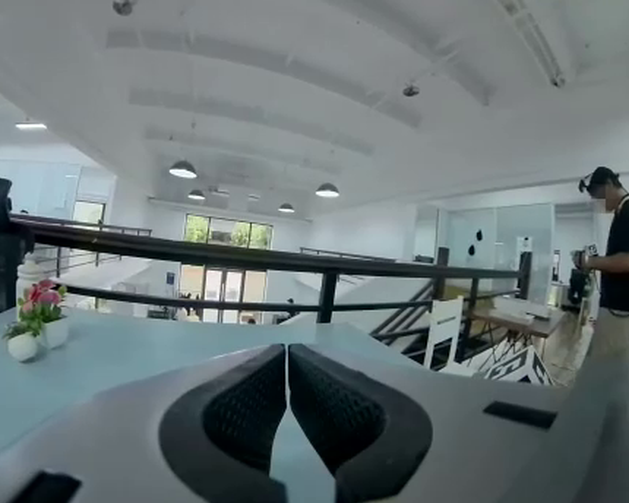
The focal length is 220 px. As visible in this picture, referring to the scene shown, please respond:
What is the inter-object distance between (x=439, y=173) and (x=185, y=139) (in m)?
5.415

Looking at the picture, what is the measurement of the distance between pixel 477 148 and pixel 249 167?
5.180m

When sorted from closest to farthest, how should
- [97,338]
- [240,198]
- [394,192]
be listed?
1. [97,338]
2. [394,192]
3. [240,198]

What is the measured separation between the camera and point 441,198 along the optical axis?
3944mm

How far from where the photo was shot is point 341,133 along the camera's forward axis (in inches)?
172.93

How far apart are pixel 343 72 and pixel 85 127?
156.21 inches

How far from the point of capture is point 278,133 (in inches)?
168.77

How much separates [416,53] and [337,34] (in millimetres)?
1014

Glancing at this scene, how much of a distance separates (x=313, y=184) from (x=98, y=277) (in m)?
5.756

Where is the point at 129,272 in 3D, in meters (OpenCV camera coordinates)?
(-4.346, 0.575, 4.159)

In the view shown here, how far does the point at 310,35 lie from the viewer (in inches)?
79.96

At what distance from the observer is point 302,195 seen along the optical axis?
21.016 feet

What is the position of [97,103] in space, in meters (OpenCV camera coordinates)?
(-3.261, -2.286, 1.970)

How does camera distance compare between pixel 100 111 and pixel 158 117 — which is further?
pixel 158 117

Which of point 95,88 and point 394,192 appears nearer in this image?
point 95,88

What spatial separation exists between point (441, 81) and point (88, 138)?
5322 mm

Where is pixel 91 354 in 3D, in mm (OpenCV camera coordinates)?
(-468, 237, 312)

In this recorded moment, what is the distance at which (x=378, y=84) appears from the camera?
2.852m

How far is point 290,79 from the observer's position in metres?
2.837

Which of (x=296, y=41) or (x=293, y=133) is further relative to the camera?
(x=293, y=133)

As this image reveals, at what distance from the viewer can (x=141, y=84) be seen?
96.13 inches

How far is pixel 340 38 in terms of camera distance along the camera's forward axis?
81.10 inches

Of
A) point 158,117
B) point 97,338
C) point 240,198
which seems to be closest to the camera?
point 97,338
